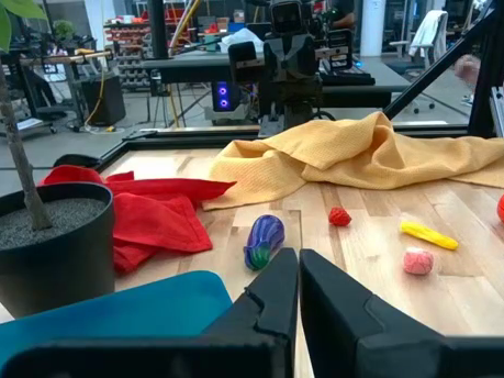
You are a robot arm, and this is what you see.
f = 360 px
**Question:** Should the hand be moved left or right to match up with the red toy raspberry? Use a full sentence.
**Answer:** Relative to my fingers, the red toy raspberry is on my right.

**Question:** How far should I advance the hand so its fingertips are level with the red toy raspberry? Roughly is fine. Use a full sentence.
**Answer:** Counting only the direction the gripper points, the red toy raspberry is ahead of the jaw tips by 13 inches.

